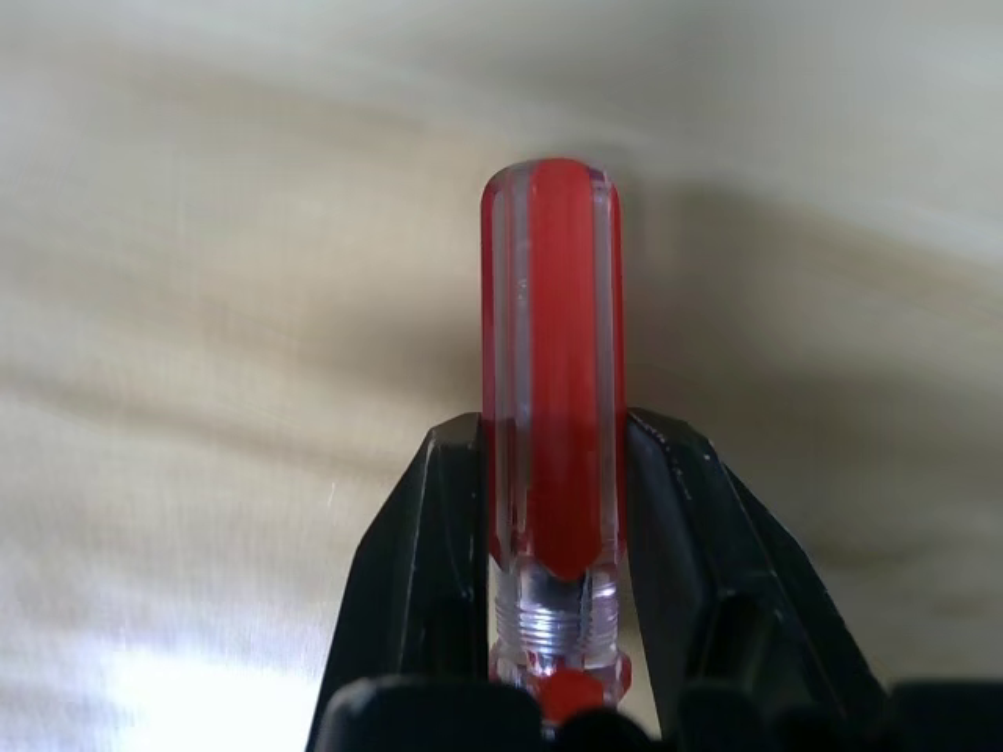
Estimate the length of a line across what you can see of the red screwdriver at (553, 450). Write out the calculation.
Physical size ~ 7.9 cm
Edge pixels: (548, 159), (557, 677)
Size in pixels = sqrt((557 - 548)**2 + (677 - 159)**2) = 518 px
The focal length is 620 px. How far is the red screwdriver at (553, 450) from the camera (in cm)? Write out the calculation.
Distance = focal length * physical size / size in pixels = 620 * 7.9 / 518 = 9.5 cm
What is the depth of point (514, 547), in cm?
9.4
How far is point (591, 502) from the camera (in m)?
0.093
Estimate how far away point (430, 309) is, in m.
0.118
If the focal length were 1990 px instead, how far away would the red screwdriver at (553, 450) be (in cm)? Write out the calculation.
Distance = focal length * physical size / size in pixels = 1990 * 7.9 / 518 = 30.3 cm
